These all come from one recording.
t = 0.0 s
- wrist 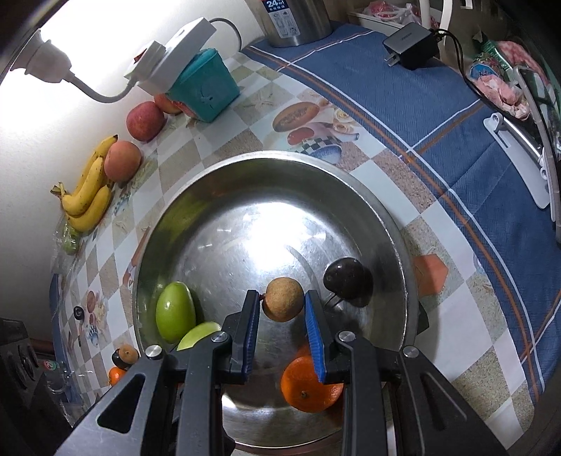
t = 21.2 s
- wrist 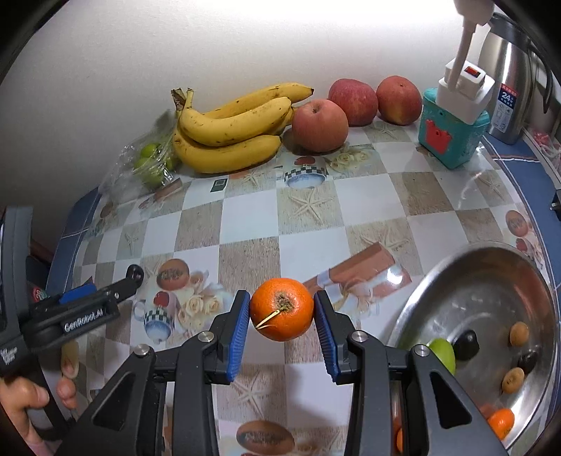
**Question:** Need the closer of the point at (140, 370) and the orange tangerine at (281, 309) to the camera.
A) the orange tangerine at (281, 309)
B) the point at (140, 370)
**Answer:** B

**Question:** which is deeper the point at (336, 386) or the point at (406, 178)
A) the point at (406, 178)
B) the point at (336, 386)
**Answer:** A

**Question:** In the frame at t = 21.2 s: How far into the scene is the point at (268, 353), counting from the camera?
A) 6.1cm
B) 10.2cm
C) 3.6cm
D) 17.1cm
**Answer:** D

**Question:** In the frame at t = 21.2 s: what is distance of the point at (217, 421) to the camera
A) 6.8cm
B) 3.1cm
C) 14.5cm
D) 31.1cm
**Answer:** C

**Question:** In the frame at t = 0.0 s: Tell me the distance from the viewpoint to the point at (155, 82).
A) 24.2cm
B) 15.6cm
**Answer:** B

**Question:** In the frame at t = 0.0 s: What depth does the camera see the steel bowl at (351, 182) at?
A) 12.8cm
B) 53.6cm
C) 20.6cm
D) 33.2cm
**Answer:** A

